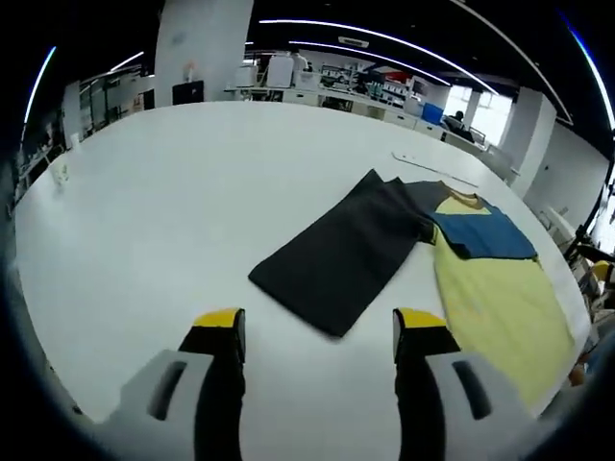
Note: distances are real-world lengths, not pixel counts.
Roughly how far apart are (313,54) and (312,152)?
6964 mm

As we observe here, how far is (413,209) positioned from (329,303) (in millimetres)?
181

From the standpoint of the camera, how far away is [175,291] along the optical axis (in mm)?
126

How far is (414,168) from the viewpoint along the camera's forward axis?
1.373ft

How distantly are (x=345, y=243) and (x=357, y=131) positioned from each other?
1.729ft

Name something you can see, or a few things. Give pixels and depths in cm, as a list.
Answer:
- garment [452,259]: 19.2 cm
- dark grey sleeve [346,254]: 18.3 cm
- white tabletop [173,192]: 22.0 cm

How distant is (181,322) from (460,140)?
3.65 m

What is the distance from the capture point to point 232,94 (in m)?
1.98

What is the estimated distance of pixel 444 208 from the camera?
28.5 cm

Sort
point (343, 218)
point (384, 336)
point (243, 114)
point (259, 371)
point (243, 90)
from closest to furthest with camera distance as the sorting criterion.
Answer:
point (259, 371), point (384, 336), point (343, 218), point (243, 114), point (243, 90)

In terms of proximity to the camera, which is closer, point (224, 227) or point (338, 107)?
point (224, 227)

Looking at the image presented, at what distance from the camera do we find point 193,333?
72 millimetres

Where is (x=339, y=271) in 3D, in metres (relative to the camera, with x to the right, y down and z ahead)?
(0.020, 0.038, 0.168)

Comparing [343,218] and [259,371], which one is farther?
[343,218]

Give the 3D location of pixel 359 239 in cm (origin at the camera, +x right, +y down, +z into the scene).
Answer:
(4.3, 1.3, 19.6)

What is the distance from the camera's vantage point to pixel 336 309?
14.1 cm

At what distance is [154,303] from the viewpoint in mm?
113

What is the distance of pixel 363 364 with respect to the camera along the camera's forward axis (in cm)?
11.1
